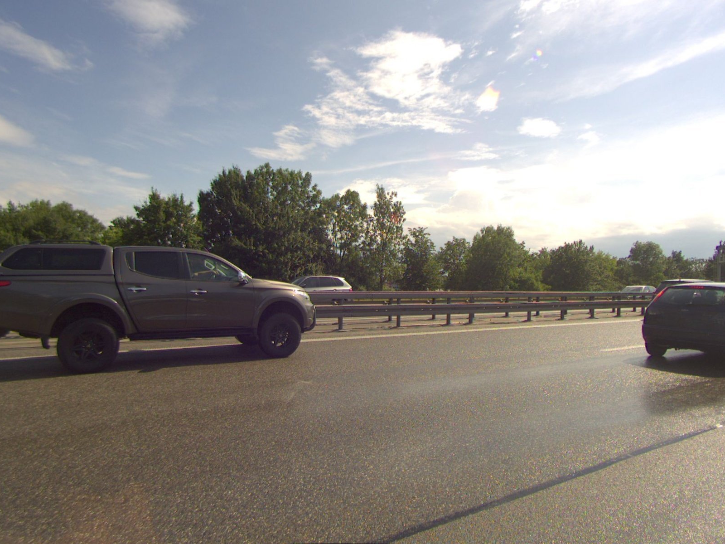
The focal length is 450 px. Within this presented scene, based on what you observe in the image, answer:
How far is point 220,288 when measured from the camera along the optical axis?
737cm

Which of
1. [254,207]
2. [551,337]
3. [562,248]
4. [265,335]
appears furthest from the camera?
[562,248]

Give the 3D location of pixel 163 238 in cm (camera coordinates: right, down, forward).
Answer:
(-1501, -243, 3297)

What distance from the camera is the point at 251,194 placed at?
38.7 m

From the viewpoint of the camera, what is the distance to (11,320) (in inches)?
234

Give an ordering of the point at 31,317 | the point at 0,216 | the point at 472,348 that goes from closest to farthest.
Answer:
1. the point at 31,317
2. the point at 472,348
3. the point at 0,216

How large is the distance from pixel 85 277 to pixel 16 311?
36.3 inches

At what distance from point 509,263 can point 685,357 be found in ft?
175

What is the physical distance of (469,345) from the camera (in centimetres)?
936

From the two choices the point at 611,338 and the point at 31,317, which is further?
the point at 611,338

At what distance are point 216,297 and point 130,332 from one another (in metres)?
1.39

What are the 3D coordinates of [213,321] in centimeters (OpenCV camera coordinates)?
(-251, 79, 736)

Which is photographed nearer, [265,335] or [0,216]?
[265,335]

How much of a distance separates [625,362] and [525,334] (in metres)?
3.36

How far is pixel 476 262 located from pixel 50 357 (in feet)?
165

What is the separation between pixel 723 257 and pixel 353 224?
6632 cm

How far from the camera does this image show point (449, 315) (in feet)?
56.4

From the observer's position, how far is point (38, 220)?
159 feet

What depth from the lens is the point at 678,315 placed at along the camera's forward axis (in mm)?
8338

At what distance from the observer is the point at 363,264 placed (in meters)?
42.8

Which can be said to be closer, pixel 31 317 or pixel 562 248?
pixel 31 317

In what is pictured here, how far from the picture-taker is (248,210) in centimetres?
3659

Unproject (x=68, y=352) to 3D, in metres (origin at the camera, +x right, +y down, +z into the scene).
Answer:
(-4.19, 1.10, 6.15)
